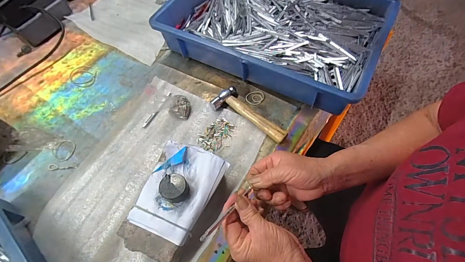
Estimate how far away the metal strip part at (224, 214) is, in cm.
28.6
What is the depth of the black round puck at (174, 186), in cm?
34.5
